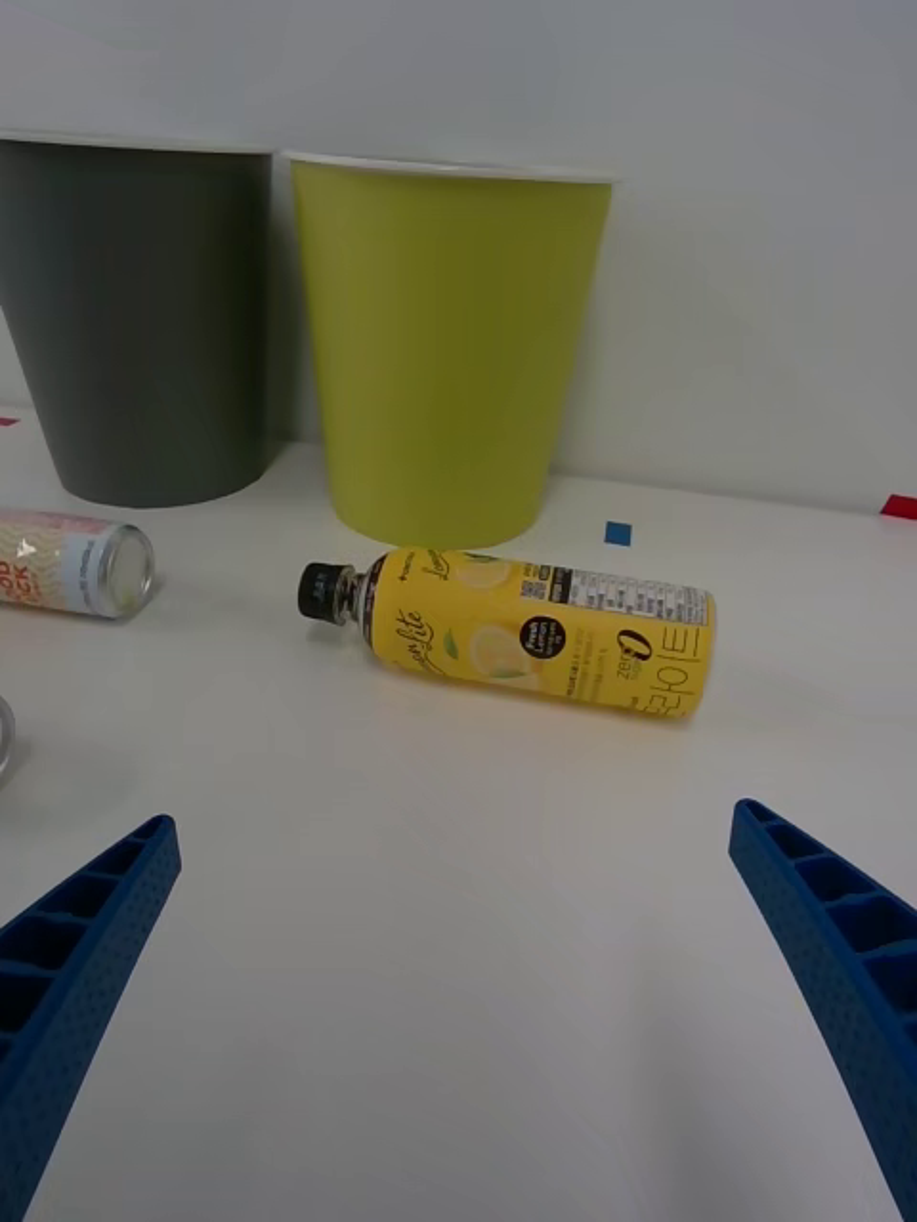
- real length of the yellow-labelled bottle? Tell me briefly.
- Roughly 203 mm.
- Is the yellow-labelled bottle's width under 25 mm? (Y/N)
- N.
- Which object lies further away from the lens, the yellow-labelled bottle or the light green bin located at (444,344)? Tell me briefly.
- The more distant is the light green bin.
